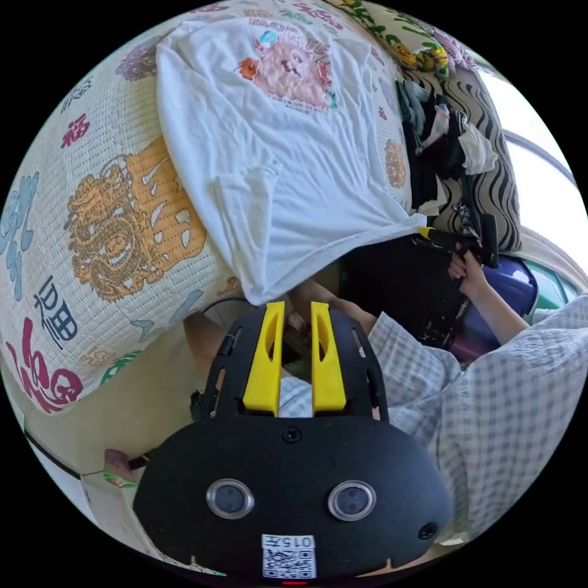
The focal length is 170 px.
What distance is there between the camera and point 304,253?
290 mm

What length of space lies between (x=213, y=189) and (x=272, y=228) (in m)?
0.099

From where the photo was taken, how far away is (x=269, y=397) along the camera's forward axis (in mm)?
63

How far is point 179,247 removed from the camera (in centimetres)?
17.1

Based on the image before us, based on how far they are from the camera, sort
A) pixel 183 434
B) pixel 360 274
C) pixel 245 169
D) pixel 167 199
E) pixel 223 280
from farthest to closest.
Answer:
pixel 360 274
pixel 223 280
pixel 245 169
pixel 167 199
pixel 183 434

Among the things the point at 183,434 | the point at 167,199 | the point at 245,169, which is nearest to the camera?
the point at 183,434

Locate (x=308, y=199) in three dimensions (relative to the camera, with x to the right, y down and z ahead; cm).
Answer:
(1.9, -16.5, 25.5)

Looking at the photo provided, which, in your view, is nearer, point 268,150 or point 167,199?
point 167,199

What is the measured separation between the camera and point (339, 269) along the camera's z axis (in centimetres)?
105.7

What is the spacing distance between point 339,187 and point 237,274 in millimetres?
253

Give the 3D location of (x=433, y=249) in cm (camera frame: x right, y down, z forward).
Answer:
(63.0, -23.4, 62.3)

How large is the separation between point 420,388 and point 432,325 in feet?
2.299

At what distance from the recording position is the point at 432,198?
60.3 centimetres

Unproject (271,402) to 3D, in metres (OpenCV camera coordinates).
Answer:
(-0.010, 0.041, 0.061)

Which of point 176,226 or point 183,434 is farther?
point 176,226

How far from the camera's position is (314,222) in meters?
0.273

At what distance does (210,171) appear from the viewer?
156mm

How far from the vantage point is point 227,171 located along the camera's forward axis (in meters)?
0.168

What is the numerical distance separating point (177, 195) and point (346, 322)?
0.223 meters

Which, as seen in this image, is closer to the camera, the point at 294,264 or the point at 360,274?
the point at 294,264

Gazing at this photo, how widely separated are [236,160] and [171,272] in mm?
162

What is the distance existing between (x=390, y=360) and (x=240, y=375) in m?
0.338

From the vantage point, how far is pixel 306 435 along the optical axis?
0.149ft
